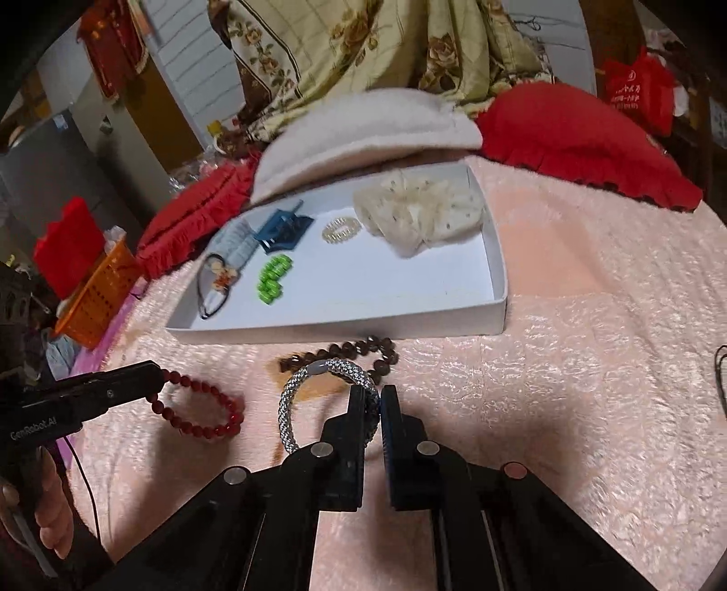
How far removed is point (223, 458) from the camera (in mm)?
176

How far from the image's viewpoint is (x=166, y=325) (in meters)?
0.263

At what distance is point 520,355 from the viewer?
0.155 metres

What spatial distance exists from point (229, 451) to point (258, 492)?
0.147 m

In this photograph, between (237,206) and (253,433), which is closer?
(253,433)

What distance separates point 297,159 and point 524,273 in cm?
36.9

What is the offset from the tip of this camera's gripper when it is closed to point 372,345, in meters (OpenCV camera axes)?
(0.003, -0.022, 0.060)

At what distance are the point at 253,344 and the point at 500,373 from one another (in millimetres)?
200

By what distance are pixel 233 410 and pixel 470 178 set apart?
1.052ft

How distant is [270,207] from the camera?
35.0 centimetres

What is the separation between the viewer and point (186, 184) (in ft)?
2.508

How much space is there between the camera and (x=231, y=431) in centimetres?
18.5

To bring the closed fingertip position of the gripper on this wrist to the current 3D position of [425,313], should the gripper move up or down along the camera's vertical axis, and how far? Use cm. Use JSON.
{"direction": "up", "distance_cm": 4.2}

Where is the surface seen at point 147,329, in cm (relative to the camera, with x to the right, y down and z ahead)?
(-34.7, 1.1, 34.6)

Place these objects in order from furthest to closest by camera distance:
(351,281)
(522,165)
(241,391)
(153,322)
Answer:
1. (153,322)
2. (522,165)
3. (351,281)
4. (241,391)

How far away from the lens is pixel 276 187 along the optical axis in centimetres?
40.5

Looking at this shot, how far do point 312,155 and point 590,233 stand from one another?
0.382 metres

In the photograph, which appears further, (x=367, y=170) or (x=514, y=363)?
(x=367, y=170)

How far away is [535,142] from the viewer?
263 millimetres

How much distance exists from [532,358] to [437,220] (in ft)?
0.451

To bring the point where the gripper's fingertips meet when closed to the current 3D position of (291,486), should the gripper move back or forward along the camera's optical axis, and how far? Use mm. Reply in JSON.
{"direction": "back", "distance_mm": 67}

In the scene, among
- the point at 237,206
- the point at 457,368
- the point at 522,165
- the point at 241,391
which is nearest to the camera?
the point at 457,368

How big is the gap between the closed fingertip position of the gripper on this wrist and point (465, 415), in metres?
0.060

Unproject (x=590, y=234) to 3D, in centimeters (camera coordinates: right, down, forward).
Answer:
(20.6, -8.1, 18.5)

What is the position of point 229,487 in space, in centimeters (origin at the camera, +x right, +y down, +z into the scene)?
(-3.5, 4.3, 5.7)

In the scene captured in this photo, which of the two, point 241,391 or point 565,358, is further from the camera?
point 241,391

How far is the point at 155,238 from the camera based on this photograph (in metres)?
0.417
